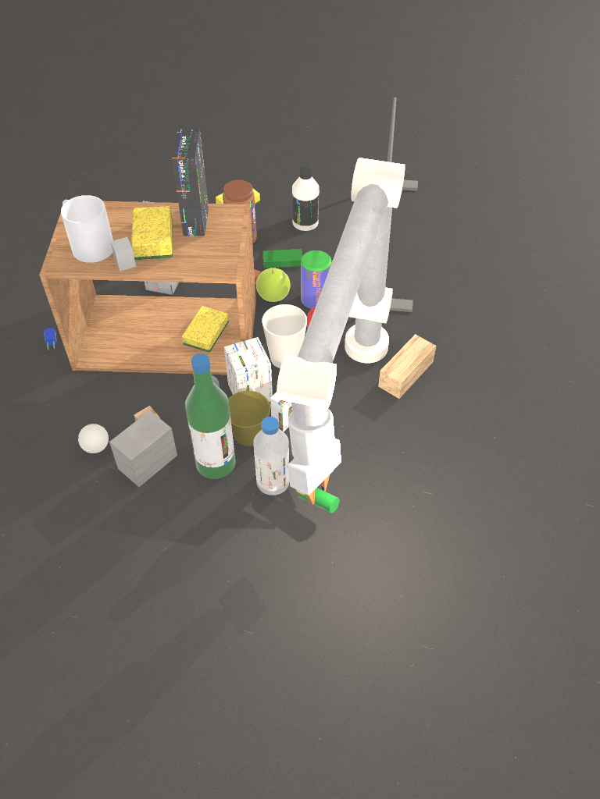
[request] What's the spatial distance between the cup at (283, 325) and the box at (248, 367)?
[reply] I get 0.19 meters.
[request] i need the depth for the point at (413, 480)
[reply] Approximately 1.53 meters.
[request] How far away does the ball at (93, 438) sit from the point where this was shot?
[reply] Close to 1.53 meters.
[request] How far is the ball at (93, 438) located from the point at (123, 324)?
[reply] roughly 0.34 meters
